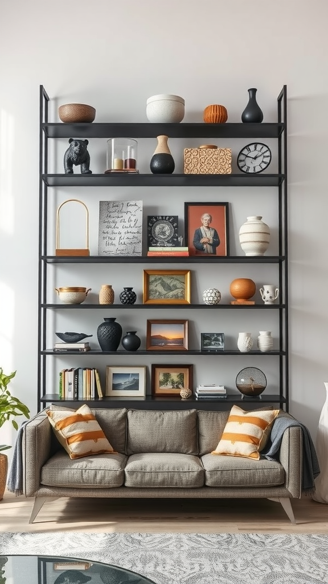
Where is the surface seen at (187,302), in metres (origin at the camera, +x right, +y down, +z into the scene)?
(0.17, 0.08, 3.97)

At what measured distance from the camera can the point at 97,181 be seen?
3.95 m

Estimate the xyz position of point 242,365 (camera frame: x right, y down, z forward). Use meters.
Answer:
(0.58, 0.55, 4.08)

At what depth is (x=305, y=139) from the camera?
13.5ft

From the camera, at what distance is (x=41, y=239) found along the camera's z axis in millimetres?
3916

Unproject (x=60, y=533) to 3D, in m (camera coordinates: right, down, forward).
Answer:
(-0.58, 1.36, 3.11)

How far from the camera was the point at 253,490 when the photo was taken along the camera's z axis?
10.7ft

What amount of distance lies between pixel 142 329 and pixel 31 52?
7.34ft

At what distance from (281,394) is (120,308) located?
1.33 metres

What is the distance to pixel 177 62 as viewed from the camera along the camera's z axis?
412cm

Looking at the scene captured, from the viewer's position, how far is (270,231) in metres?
4.11

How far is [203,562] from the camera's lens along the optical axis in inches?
109

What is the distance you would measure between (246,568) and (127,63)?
11.3 ft

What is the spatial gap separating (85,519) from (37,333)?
137 centimetres

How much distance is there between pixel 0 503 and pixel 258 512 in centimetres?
169

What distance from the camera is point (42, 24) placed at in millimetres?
4125

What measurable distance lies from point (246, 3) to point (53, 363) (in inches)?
120

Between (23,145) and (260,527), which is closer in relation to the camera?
(260,527)

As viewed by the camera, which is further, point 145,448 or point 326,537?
point 145,448

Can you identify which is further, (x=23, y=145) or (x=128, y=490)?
(x=23, y=145)

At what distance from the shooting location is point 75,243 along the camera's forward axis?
13.5 ft
